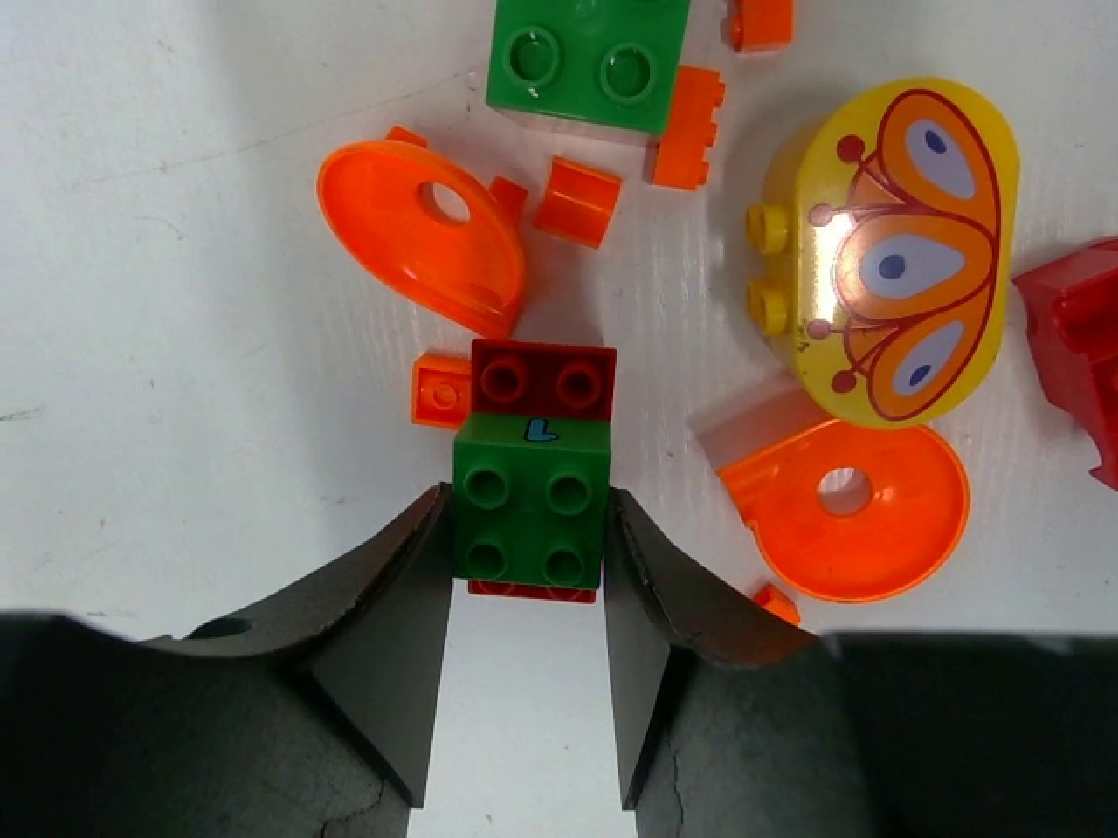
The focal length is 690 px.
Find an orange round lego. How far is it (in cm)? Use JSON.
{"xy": [860, 554], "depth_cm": 16.1}
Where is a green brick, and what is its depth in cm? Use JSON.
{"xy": [530, 475], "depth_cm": 13.4}
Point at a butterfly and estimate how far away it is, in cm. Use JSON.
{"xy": [914, 274], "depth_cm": 12.5}
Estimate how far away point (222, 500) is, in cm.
19.0
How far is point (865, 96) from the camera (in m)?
0.117
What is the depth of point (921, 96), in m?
0.116
